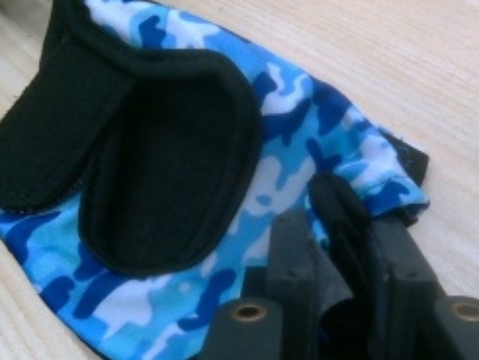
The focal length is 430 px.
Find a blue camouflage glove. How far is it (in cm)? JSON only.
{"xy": [173, 165], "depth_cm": 8.9}
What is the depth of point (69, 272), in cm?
8.5
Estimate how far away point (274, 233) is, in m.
0.08
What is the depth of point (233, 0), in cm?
17.1
